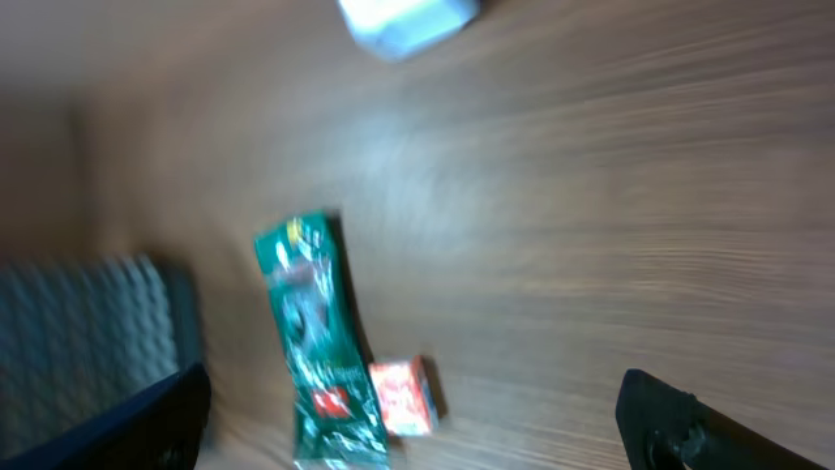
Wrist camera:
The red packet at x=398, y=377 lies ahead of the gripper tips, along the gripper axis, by 250 millimetres.
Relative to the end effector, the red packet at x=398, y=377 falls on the left.
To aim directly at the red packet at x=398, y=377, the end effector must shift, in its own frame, down.
